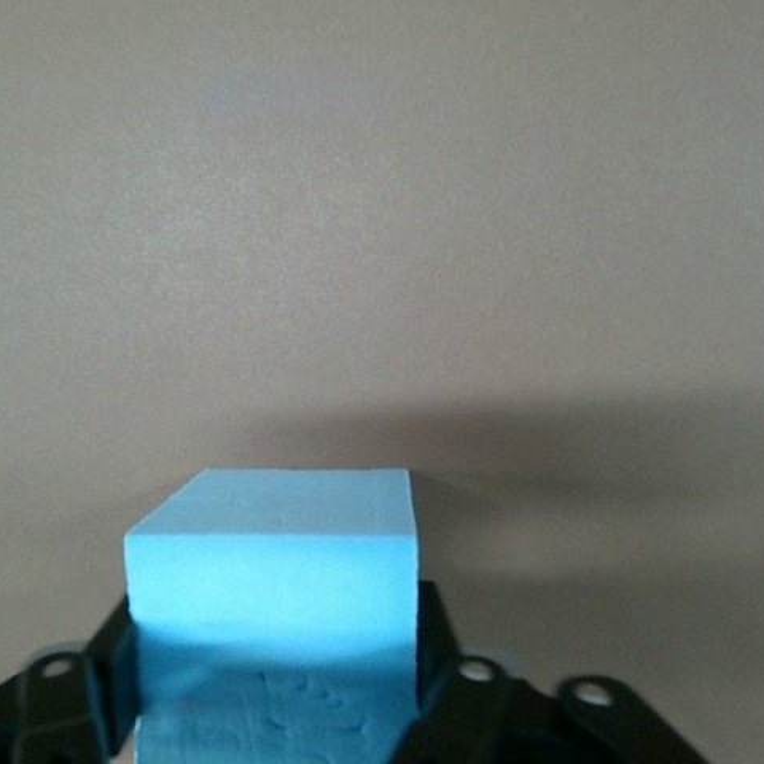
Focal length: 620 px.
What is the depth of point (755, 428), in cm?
16.9
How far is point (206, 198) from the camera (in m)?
0.178
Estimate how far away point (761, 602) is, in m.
0.172
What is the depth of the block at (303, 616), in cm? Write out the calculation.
Physical span ≈ 5.7 cm
Edges: (132, 616), (416, 616)
Span in pixels = 416 - 132 = 284 px
Distance from the camera = focal length * physical span / span in pixels = 620 * 5.7 / 284 = 12.4 cm
